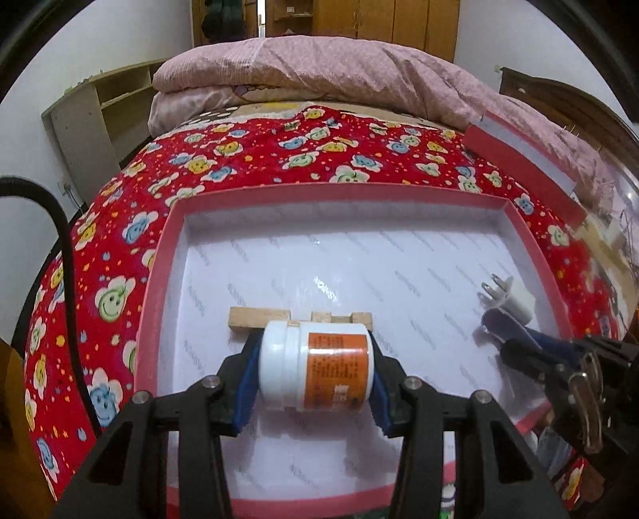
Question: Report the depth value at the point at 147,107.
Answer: 1236 mm.

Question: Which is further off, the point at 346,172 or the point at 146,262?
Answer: The point at 346,172.

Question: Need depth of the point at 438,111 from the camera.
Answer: 481 mm.

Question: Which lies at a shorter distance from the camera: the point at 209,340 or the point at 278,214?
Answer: The point at 209,340.

